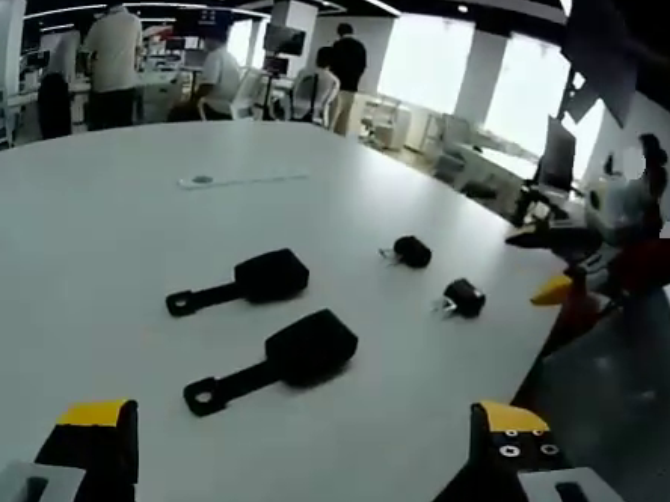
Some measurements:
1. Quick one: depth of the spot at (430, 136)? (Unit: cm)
Roughly 428 centimeters.
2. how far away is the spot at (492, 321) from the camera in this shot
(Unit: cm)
Roughly 40 centimeters.
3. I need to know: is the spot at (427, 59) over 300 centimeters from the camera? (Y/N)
Y.
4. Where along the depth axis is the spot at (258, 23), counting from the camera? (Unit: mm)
Roughly 4884 millimeters.
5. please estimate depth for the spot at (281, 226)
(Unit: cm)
Roughly 48 centimeters.
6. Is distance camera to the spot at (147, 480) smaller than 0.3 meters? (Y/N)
Y.
